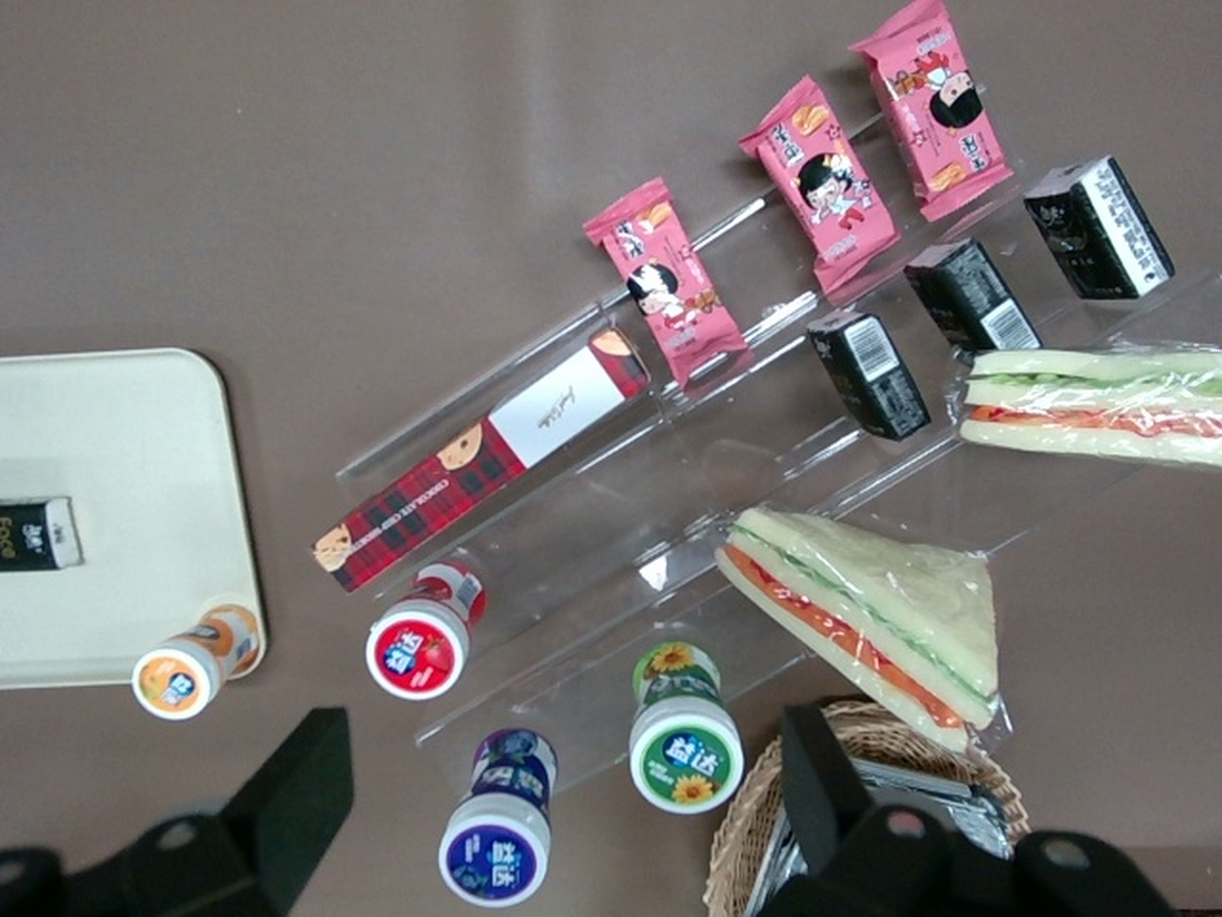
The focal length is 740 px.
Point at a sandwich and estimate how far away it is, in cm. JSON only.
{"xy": [892, 612], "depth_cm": 34.4}
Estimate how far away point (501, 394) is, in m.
0.547
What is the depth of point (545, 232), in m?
0.525
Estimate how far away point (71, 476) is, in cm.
56.5
